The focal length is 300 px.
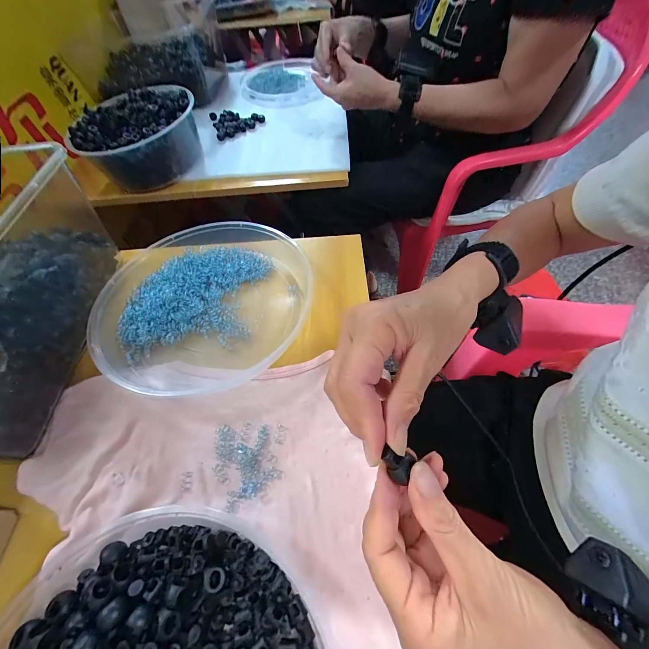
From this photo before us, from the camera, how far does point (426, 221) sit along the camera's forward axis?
68.8cm

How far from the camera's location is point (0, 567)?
0.229 metres

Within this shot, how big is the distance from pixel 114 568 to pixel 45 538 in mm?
89

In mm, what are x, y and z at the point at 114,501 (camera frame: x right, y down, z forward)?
(-178, 150, 251)

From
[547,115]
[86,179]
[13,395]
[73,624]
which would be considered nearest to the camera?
[73,624]

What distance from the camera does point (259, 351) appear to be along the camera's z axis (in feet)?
1.052

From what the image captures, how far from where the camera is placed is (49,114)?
62.7 cm

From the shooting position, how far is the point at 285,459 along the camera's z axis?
0.261 m

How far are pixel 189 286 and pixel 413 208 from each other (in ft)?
1.749

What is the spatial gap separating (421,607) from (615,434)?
0.195 meters

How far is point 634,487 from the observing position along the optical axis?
221 mm

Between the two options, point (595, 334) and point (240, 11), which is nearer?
point (595, 334)

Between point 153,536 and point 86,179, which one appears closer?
point 153,536

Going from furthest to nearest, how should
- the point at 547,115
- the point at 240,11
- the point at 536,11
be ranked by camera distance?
the point at 240,11 > the point at 547,115 > the point at 536,11

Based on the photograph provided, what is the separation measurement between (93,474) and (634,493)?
43.8cm

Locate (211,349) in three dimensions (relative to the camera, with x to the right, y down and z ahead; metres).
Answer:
(-0.122, 0.027, 0.319)

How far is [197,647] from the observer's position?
195mm

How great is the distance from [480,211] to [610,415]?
594 millimetres

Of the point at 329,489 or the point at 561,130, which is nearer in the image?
the point at 329,489

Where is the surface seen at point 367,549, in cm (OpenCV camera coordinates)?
(2.3, 11.9, 15.6)

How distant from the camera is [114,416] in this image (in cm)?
28.5

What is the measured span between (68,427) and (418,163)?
0.678m

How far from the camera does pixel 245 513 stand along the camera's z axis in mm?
240
